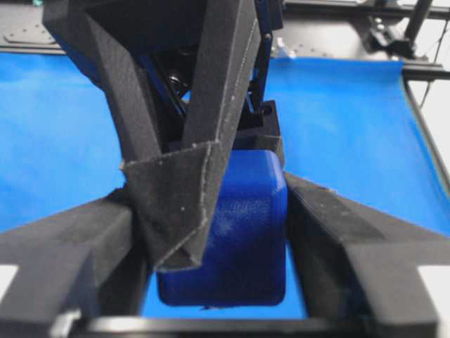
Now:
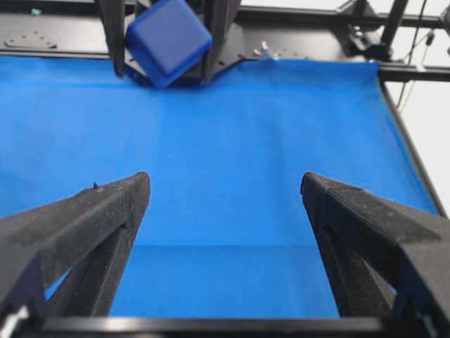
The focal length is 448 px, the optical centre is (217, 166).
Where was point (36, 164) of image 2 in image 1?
[35, 173]
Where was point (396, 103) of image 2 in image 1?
[419, 104]
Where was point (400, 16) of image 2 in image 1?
[427, 8]
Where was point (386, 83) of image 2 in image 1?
[409, 82]
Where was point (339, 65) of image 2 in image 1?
[360, 63]
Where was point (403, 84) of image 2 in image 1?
[428, 83]
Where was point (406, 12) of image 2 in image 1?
[434, 4]
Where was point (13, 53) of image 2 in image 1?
[14, 50]
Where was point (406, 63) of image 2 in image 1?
[431, 60]
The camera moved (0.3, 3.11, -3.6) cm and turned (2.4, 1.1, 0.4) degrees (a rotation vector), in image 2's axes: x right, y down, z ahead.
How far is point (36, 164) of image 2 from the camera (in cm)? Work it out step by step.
In image 1: (35, 173)
Lens distortion: small
With the camera's turn undone = (35, 173) rotated by (-2.4, -1.1, -0.4) degrees = (25, 193)
Parallax in y = 193 − 164 = 29 px
Pixels from centre = 193 − 166 = 27 px
Depth = (focal length × move down − pixels from centre × move ahead) / parallax = (448 × 3.11 − 27 × (-3.6)) / 29 = (1393.28 − (-97.2)) / 29 = 1490.48 / 29 = 51.4 cm
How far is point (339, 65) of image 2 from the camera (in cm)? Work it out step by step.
In image 1: (360, 63)
Lens distortion: small
With the camera's turn undone = (360, 63) rotated by (-2.4, -1.1, -0.4) degrees = (349, 82)
Parallax in y = 82 − 65 = 17 px
Pixels from centre = 82 − 166 = -84 px
Depth = (focal length × move down − pixels from centre × move ahead) / parallax = (448 × 3.11 − (-84) × (-3.6)) / 17 = (1393.28 − 302.4) / 17 = 1090.88 / 17 = 64.2 cm
